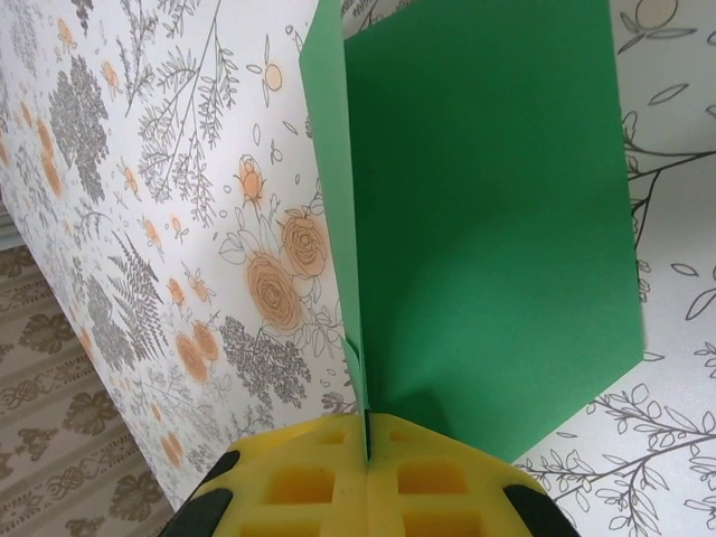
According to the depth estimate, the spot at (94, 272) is 42 centimeters from the camera.
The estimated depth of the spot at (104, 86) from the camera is 26 centimeters.
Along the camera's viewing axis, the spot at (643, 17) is 8 centimeters out.
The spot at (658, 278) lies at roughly 10 centimeters from the camera.
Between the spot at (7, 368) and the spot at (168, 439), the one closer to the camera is the spot at (168, 439).
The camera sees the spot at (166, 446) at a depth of 47 centimeters.
